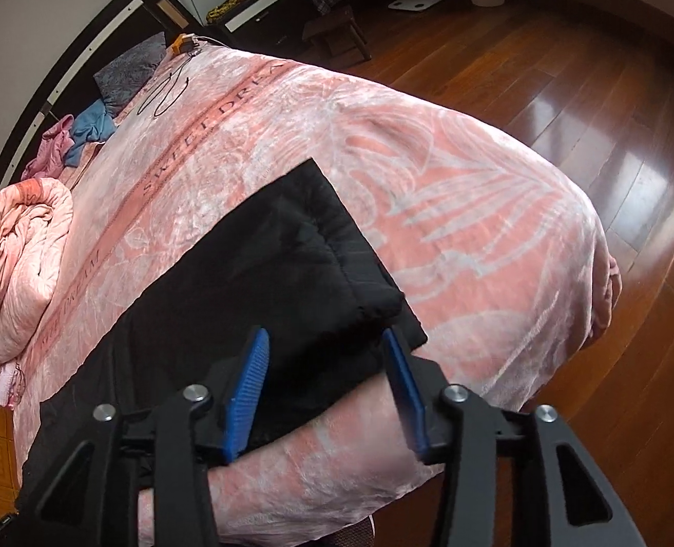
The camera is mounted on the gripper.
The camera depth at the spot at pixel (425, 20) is 114.3 cm.
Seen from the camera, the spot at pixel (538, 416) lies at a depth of 6.5 cm.
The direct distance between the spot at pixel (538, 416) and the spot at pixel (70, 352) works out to 71.6 cm.
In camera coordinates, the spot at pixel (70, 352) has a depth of 45.2 cm.
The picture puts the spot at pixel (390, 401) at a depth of 19.0 cm.
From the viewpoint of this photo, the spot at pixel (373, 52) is 117.9 cm away.
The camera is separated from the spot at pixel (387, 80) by 105.1 cm.
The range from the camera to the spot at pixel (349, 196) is 27.6 cm.
